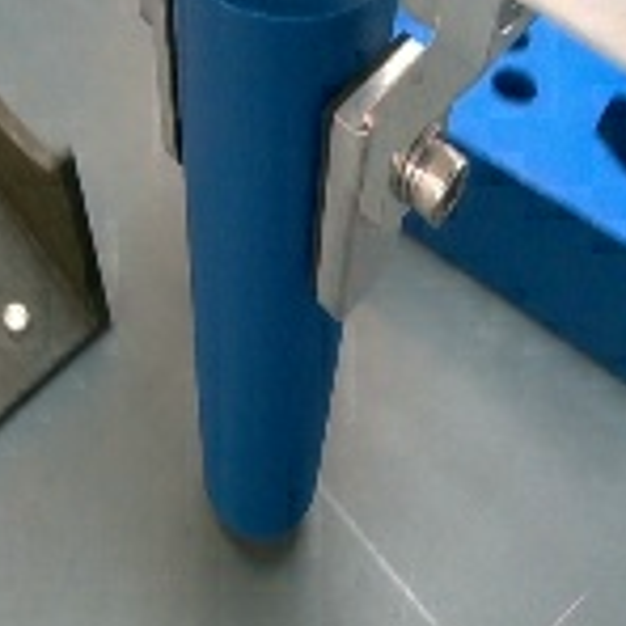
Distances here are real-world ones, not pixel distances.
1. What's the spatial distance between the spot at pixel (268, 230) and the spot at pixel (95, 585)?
~144 millimetres
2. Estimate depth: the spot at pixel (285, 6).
~104 millimetres
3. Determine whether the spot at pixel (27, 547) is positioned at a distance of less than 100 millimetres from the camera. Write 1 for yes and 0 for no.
0
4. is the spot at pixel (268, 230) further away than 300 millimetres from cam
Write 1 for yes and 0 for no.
0
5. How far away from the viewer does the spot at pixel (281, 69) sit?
~108 millimetres
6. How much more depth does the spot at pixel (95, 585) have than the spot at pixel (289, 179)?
~102 millimetres
